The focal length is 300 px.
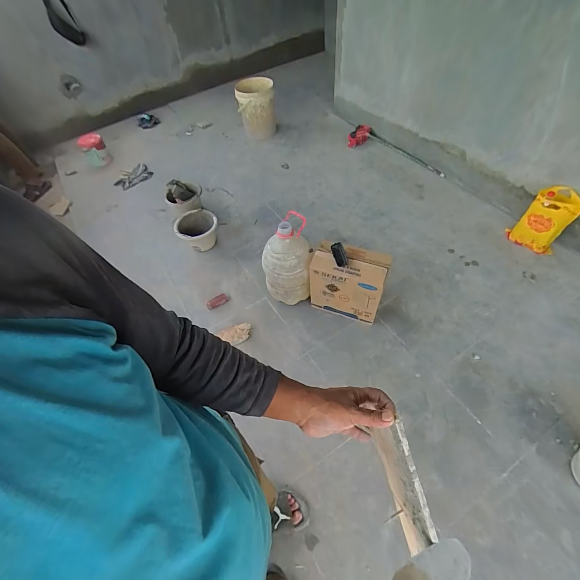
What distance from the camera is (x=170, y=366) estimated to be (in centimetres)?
36.4

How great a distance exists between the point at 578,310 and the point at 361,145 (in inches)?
68.05

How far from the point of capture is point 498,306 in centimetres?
152.9

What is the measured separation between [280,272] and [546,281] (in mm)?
1434

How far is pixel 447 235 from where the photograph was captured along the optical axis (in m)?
1.808

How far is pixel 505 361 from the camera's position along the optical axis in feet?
4.500

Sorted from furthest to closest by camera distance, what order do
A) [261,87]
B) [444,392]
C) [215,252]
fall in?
1. [261,87]
2. [215,252]
3. [444,392]

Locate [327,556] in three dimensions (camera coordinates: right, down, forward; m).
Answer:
(0.126, 0.902, 1.031)

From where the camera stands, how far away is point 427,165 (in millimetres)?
2094

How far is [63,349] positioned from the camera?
0.183 metres

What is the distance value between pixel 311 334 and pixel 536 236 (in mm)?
1343

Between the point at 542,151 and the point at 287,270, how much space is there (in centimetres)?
150.5

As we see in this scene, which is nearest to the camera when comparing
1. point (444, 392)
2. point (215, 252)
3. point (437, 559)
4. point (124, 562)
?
point (124, 562)

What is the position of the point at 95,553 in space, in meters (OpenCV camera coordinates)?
(-0.107, 0.145, 0.168)

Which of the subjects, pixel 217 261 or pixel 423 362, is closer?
pixel 423 362

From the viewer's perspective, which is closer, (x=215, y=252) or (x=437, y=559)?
(x=437, y=559)

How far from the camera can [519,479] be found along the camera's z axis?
1.118 meters

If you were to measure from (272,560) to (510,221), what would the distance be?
2024 millimetres

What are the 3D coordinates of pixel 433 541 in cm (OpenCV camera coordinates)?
(18.9, 33.2, 40.1)

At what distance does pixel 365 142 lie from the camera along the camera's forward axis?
7.710 feet

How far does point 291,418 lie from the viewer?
41.9 centimetres

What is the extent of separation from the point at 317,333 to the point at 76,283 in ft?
4.538

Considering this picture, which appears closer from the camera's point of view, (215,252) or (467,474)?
(467,474)
